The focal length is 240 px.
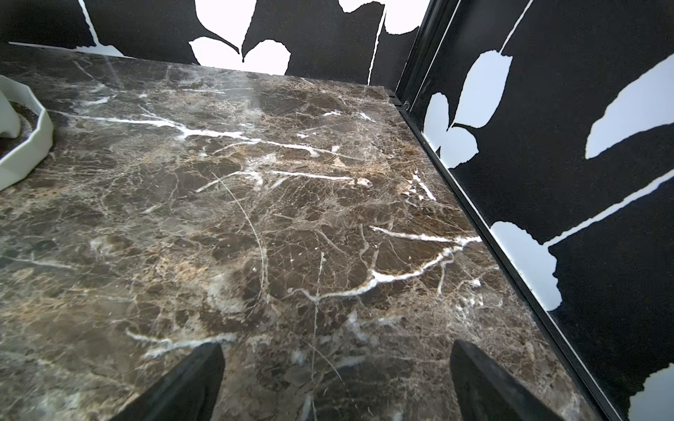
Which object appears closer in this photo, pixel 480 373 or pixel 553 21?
pixel 480 373

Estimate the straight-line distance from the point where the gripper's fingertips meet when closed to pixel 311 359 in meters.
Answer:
0.064

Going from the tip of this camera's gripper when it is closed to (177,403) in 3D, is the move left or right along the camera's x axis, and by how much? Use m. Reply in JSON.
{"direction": "left", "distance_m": 0.046}

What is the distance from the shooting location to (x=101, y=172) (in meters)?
0.197

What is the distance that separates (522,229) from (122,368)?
382 mm

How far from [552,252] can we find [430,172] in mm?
151

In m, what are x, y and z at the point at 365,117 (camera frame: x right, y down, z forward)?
(0.046, -0.134, 0.342)

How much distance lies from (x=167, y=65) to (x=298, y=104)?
0.182 metres

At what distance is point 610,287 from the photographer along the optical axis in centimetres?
21.7

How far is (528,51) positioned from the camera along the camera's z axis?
0.885 feet

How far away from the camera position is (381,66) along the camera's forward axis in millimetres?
421

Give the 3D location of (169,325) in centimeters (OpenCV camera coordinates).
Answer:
(-10.0, 6.2, 14.3)

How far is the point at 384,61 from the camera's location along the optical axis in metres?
0.416

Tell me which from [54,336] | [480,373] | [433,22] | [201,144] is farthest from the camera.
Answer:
[433,22]

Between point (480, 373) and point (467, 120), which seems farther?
point (467, 120)

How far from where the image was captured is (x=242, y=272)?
6.76 inches

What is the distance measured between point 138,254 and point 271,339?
109 mm

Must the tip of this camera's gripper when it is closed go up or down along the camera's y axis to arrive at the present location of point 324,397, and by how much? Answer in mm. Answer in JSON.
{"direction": "down", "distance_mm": 48}

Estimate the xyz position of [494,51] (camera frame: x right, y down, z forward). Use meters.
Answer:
(0.209, -0.199, 0.306)

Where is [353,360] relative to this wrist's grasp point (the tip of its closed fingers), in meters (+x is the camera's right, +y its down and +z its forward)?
(0.012, 0.036, 0.057)

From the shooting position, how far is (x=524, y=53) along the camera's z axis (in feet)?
0.898

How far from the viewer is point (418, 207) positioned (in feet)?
0.825

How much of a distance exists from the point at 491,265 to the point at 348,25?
37.1 cm

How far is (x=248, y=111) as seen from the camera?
0.956 feet

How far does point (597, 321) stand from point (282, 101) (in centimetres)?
41.4

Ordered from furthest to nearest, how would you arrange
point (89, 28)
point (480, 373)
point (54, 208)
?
1. point (89, 28)
2. point (54, 208)
3. point (480, 373)

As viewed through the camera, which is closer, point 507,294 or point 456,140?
point 507,294
